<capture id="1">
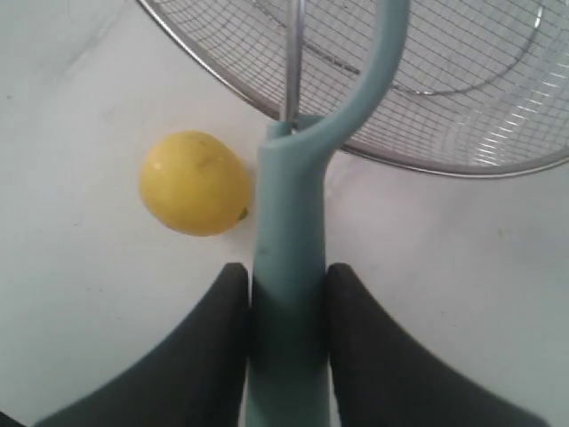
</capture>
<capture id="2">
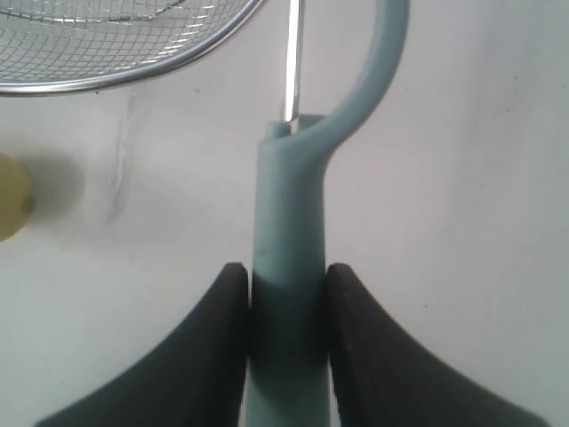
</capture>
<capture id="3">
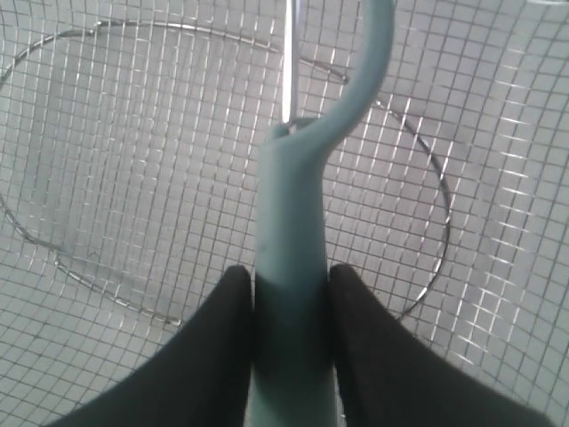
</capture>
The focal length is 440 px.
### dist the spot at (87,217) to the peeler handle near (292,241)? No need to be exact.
130 mm.

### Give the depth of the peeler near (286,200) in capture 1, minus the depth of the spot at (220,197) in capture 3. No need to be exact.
-80 mm.

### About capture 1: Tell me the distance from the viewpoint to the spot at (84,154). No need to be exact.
284 mm.

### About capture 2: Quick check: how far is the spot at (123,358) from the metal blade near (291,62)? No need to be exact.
213 mm.

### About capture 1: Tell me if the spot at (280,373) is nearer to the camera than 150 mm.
Yes.

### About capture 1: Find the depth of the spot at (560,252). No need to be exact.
276 mm.

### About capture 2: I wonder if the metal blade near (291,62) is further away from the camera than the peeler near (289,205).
Yes.

